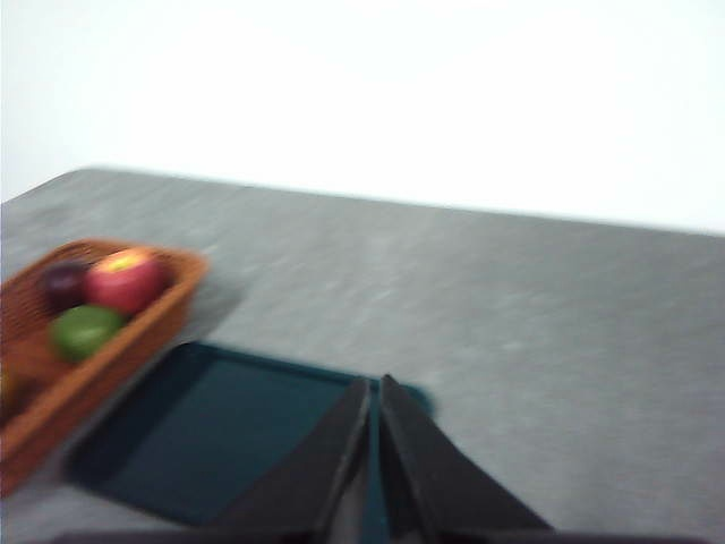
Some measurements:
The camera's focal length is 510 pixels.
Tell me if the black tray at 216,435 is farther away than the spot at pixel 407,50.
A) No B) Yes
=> A
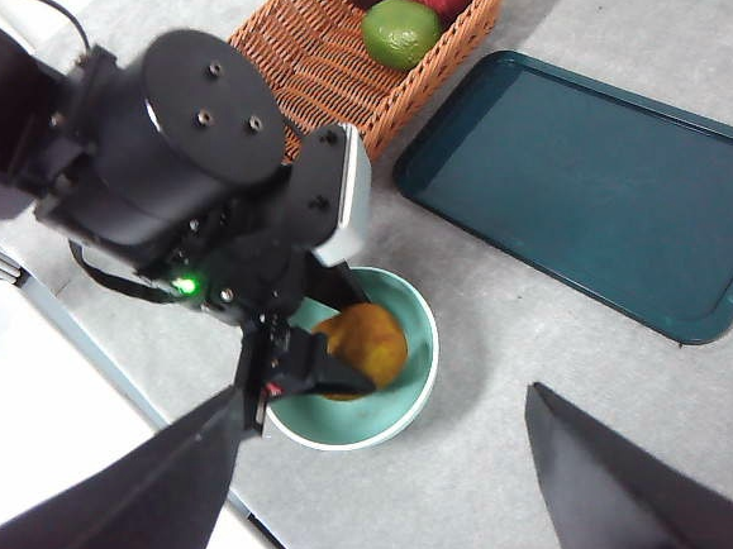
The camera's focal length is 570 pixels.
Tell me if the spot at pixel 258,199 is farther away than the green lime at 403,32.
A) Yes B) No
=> B
